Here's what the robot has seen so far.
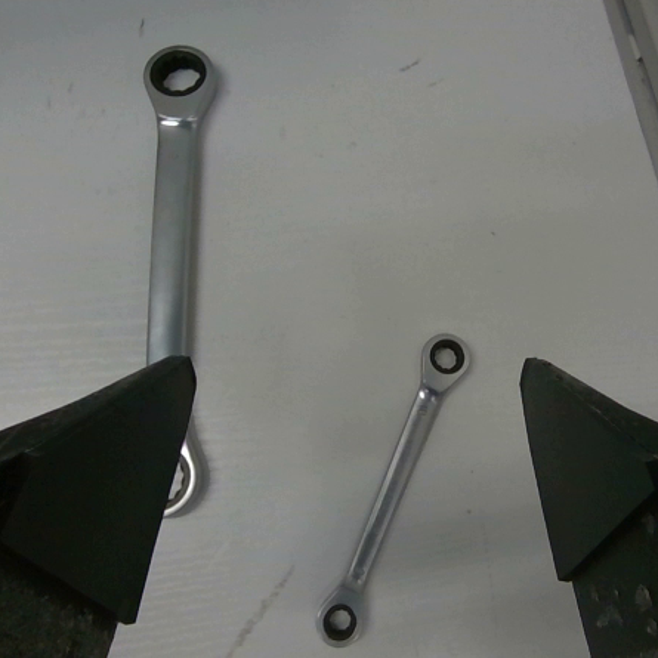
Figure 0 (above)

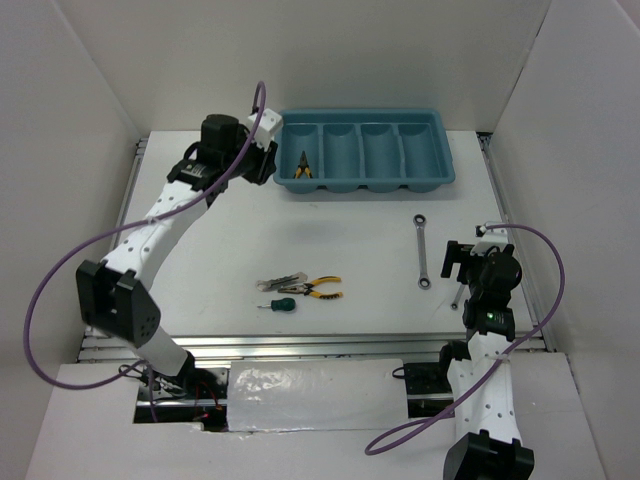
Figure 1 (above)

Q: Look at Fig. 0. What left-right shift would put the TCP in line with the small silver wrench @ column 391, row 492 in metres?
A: 0.012 to the right
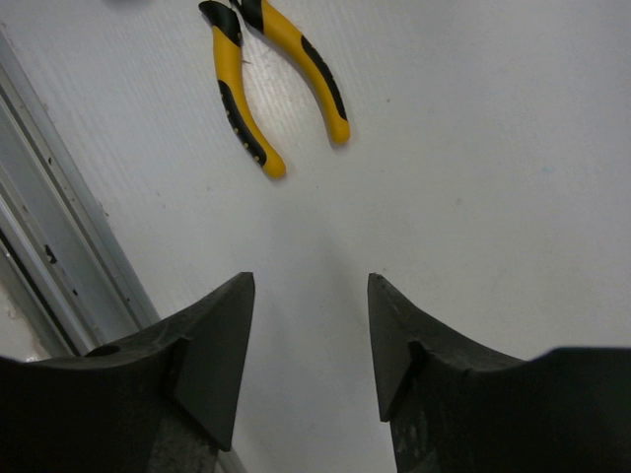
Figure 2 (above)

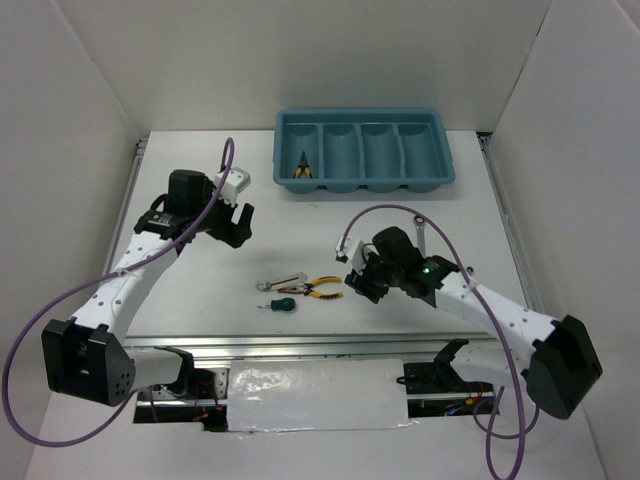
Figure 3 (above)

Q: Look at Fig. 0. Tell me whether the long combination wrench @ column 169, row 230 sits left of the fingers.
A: Yes
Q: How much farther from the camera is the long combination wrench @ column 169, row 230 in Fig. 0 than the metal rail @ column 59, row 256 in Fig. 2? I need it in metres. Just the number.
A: 0.058
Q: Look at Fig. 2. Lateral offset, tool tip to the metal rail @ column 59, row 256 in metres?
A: 0.147 to the left
